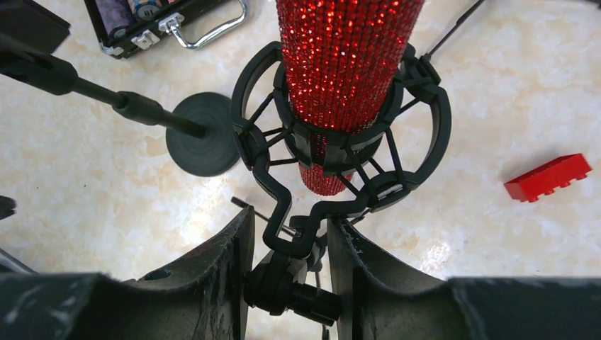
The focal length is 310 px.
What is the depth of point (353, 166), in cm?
14.0
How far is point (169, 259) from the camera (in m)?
0.402
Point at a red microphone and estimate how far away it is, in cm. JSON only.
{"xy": [345, 35], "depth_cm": 8.0}
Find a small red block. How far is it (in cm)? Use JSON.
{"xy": [568, 168], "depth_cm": 29.3}
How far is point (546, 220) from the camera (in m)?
0.321
